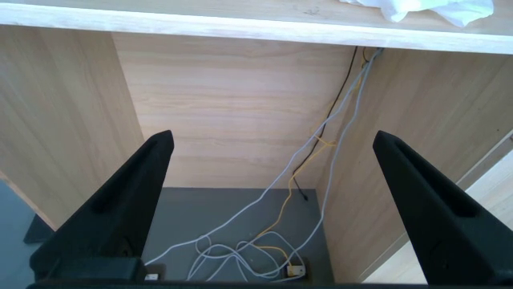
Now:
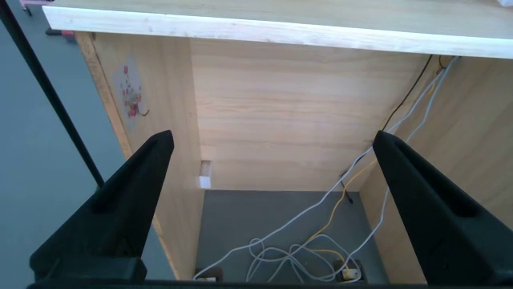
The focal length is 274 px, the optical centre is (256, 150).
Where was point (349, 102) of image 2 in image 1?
[285, 97]
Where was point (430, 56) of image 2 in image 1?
[355, 49]
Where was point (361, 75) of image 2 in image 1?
[291, 69]
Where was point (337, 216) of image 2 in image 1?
[289, 213]
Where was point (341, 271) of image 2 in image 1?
[284, 268]
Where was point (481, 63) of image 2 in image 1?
[394, 56]
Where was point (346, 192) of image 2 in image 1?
[300, 189]
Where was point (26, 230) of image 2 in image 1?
out of view
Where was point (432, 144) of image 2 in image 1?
[363, 138]
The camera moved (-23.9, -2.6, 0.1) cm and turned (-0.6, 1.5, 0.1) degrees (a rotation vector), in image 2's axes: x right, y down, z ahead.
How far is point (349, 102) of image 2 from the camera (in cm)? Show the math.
Same point in image 1: (285, 97)
Lens distortion: small
Corrected for the turn = (285, 97) rotated by (0.6, -1.5, -0.1) degrees = (278, 94)
Disparity in x = 278 - 349 = -71 px
Pixels from centre = 278 - 256 = 22 px
Depth = (focal length · move right - pixels from centre · move ahead) / disparity = (274 · (-23.9) - 22 · 0.1) / (-71) = (-6548.6 - 2.2) / (-71) = -6550.8 / (-71) = 92.3 cm
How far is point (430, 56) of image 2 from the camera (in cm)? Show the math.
Same point in image 1: (355, 49)
Lens distortion: small
Corrected for the turn = (355, 49) rotated by (0.6, -1.5, -0.1) degrees = (347, 46)
Disparity in x = 347 - 430 = -83 px
Pixels from centre = 347 - 256 = 91 px
Depth = (focal length · move right - pixels from centre · move ahead) / disparity = (274 · (-23.9) - 91 · 0.1) / (-83) = (-6548.6 - 9.1) / (-83) = -6557.7 / (-83) = 79.0 cm
